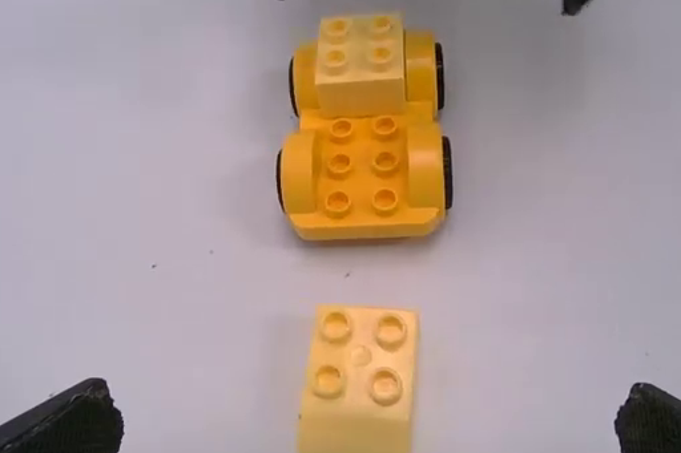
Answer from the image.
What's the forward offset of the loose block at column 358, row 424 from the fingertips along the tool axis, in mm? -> 35
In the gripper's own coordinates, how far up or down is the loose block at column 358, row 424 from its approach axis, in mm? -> down by 42
